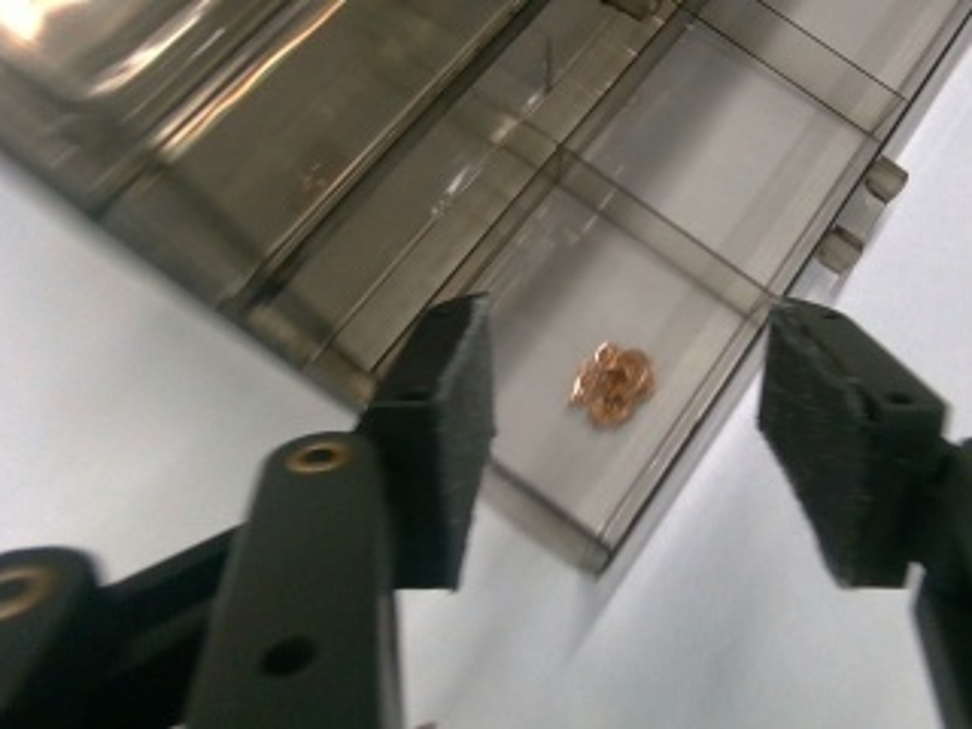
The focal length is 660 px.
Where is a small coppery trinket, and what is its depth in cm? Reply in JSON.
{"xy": [615, 381], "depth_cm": 17.0}
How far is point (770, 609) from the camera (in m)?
0.159
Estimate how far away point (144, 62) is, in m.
0.072
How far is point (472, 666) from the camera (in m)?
0.151
